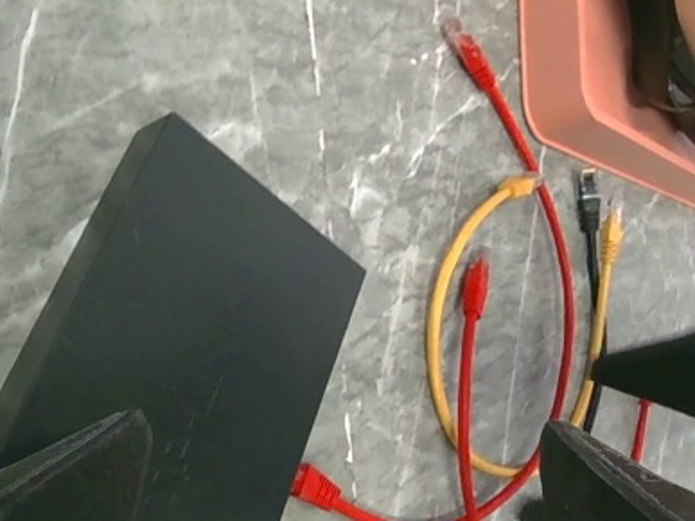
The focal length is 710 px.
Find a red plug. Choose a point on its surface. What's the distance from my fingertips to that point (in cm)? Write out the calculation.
Where the fingertips would meet: pixel (339, 433), depth ≈ 14.9 cm
Red plug: pixel (467, 52), depth ≈ 38.0 cm
Forward = object depth - fingertip depth = 38.0 - 14.9 = 23.1 cm
Right of the fingertips ≈ 6.0 cm
Down from the fingertips ≈ -17.8 cm
Distance = √(forward² + right² + down²) = √(23.1² + 6.0² + (-17.8)²) = 29.8 cm
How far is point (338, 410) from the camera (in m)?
0.308
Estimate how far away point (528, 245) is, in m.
0.426
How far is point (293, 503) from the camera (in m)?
0.287
